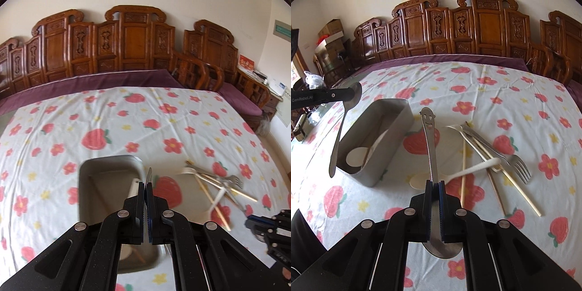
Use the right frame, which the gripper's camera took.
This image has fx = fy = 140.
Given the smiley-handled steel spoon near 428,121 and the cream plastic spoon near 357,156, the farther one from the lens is the cream plastic spoon.
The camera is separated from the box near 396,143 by 0.282 m.
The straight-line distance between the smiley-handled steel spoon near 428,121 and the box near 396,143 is 0.161 m.
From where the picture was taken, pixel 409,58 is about 1.128 m away.
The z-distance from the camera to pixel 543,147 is 0.229 m.
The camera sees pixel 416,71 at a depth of 0.560 m.
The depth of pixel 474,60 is 0.847 m.
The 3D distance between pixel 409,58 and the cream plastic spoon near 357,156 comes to 1.232 m.
